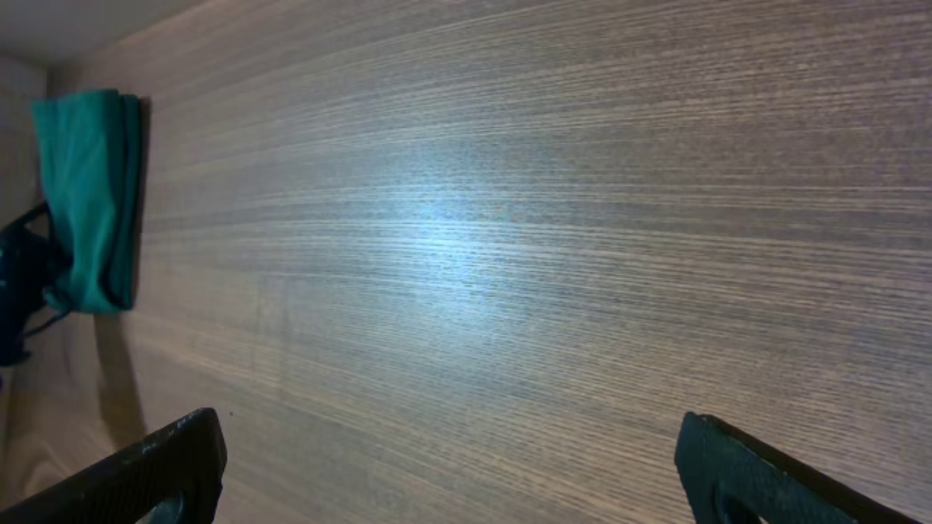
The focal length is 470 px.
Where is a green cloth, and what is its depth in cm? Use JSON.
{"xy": [89, 131], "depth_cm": 52.2}
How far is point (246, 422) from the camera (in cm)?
40.5
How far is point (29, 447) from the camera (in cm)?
67.5
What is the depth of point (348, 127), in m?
0.36
